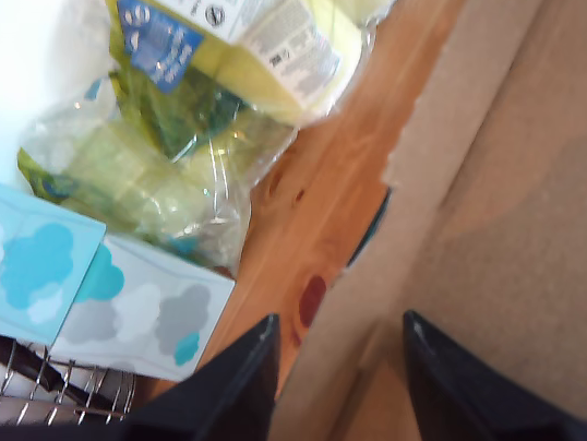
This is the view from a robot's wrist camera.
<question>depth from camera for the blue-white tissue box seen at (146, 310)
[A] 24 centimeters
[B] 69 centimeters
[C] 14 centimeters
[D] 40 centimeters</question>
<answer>D</answer>
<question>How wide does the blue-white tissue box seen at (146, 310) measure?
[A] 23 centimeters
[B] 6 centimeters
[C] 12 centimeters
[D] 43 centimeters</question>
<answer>C</answer>
